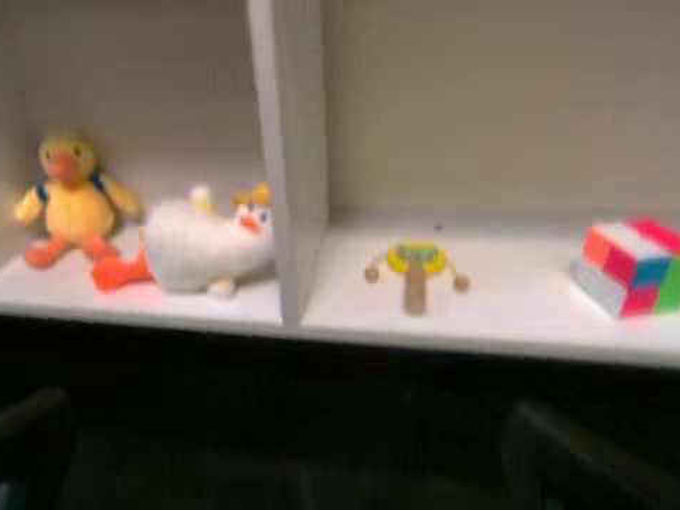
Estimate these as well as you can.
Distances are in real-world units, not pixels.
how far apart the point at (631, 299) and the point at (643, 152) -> 19.2 cm.
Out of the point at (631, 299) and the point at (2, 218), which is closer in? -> The point at (631, 299).
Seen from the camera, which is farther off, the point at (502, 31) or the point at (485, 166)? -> The point at (485, 166).
